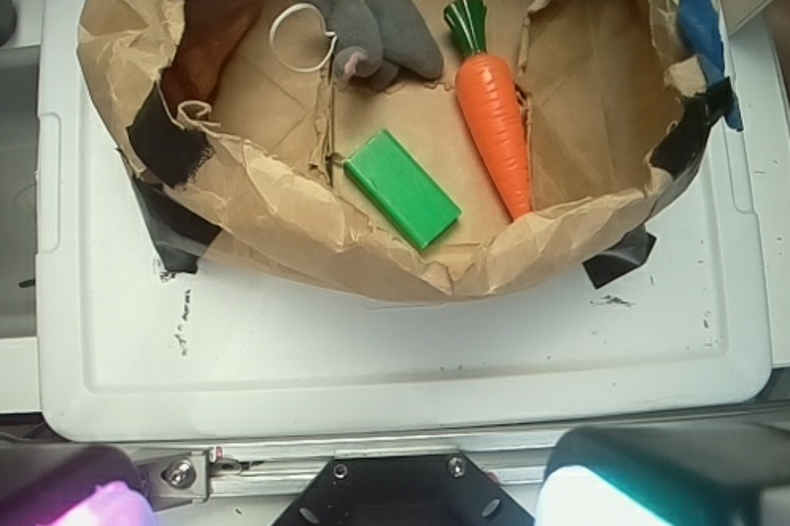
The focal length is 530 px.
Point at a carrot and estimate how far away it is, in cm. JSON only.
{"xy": [498, 123], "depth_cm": 26.7}
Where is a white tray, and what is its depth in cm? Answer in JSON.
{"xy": [387, 358], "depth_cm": 28.8}
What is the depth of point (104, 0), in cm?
20.1
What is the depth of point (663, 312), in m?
0.287
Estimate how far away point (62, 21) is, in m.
0.313
